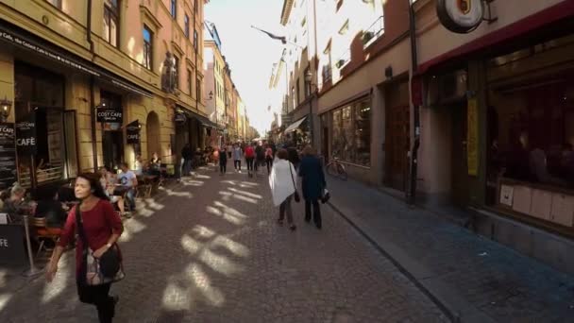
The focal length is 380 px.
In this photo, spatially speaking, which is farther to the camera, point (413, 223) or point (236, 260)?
point (413, 223)

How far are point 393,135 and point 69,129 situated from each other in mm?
9302

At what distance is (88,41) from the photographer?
35.4 ft

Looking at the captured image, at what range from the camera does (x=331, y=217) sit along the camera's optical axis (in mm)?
8656

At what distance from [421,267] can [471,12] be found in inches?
156

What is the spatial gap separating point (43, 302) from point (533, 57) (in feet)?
23.0

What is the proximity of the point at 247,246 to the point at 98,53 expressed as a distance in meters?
8.56

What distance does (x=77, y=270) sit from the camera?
317 centimetres

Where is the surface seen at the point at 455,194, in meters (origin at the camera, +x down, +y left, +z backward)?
(0.75, -3.86, -8.73)

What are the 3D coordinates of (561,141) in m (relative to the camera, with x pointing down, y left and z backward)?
(-0.27, -3.63, -5.04)

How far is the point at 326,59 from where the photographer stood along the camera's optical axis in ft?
68.3

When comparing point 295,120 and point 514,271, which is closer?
point 514,271

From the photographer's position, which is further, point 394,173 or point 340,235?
point 394,173

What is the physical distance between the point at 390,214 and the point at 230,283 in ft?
15.5

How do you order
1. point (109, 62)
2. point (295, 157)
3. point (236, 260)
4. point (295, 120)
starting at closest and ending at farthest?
point (236, 260) → point (109, 62) → point (295, 157) → point (295, 120)

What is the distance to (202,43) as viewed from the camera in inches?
1156

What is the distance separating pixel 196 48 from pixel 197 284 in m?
25.0

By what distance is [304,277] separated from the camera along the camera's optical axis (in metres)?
4.86

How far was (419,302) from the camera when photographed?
4.09 meters

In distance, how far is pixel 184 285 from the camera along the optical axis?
4676 millimetres

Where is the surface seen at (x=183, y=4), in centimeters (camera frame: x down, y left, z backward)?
(-948, 623, -2300)

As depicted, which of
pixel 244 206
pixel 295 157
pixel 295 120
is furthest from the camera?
pixel 295 120

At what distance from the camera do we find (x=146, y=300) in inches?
167
